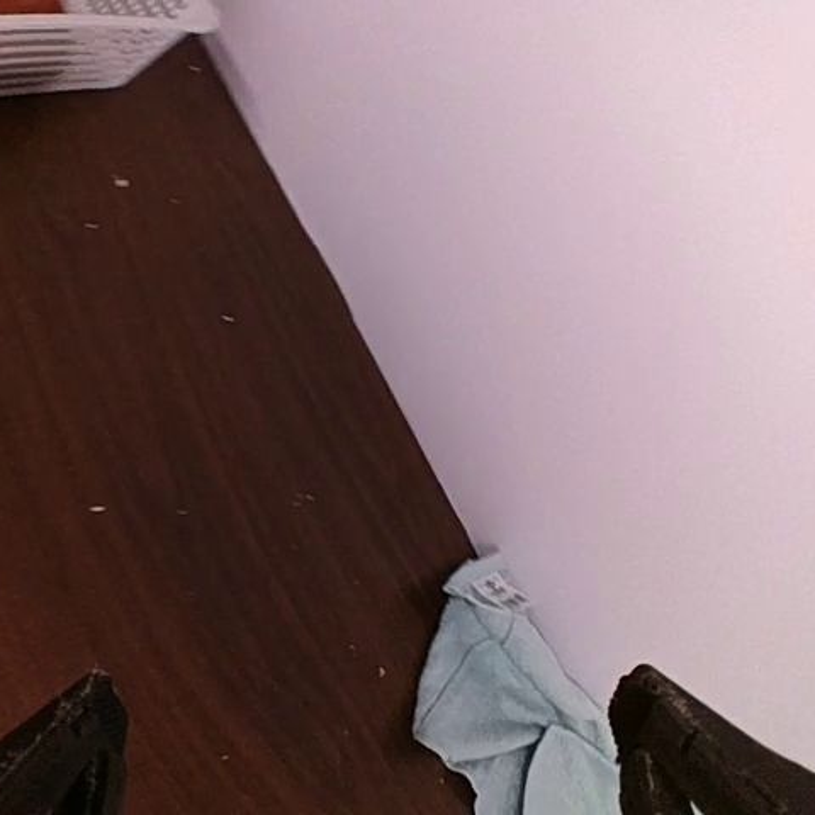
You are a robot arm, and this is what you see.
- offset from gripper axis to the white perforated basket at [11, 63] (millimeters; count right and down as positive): -239, -180
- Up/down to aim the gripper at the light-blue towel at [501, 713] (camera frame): down
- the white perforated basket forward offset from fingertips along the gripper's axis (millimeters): 295
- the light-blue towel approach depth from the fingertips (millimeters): 217
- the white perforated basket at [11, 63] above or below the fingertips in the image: above
